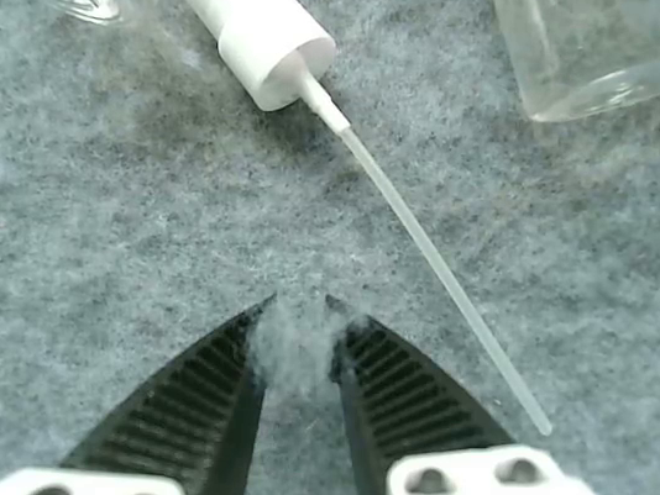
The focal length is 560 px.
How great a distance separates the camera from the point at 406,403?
0.327 feet

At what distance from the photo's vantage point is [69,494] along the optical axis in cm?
7.4

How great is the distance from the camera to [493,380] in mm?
135

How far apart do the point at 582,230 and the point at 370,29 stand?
2.84 inches

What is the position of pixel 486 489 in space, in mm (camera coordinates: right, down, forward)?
(21, 32, 76)

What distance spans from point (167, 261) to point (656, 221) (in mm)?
119

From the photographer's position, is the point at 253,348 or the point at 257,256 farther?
the point at 257,256

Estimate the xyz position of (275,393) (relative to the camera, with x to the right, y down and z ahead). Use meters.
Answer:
(-0.013, 0.034, 0.132)

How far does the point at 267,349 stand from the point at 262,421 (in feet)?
0.080

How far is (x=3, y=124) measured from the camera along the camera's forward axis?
142 mm

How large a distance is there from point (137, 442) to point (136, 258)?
6.0 cm

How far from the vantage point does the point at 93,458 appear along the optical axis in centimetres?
8.5

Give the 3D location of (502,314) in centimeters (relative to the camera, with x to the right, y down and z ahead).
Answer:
(4.1, 1.6, 13.5)

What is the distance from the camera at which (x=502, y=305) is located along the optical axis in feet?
0.445

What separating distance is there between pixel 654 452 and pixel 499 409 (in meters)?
0.036

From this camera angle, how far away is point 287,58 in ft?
0.384

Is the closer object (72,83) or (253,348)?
(253,348)

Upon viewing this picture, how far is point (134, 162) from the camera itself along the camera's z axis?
0.460 ft

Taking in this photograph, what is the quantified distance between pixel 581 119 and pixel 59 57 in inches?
5.25

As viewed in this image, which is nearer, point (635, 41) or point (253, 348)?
point (253, 348)

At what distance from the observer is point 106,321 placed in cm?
13.8
